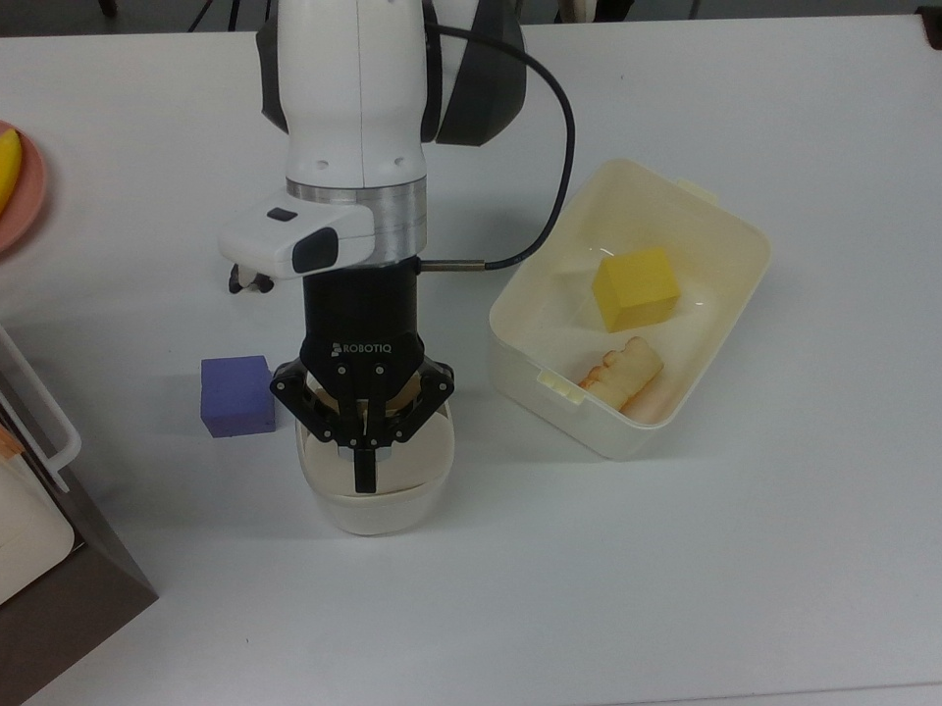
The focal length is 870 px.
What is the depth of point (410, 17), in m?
0.489
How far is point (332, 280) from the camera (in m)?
0.538
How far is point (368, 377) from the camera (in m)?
0.589
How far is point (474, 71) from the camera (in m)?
0.572
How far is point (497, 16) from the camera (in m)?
0.575
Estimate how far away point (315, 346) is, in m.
0.581
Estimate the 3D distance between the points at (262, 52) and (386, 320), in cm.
18.5
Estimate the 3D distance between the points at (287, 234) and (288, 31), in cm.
11.3
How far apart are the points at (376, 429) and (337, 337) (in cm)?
8.4
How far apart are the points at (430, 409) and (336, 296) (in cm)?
10.9
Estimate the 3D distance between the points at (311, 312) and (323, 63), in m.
0.156
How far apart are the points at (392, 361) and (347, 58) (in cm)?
19.9
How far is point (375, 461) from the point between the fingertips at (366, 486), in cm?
2.7
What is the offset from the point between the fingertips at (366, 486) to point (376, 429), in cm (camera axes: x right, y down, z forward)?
0.9, -4.4, -3.2
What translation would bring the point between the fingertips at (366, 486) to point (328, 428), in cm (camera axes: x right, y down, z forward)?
-2.4, -4.5, -3.2
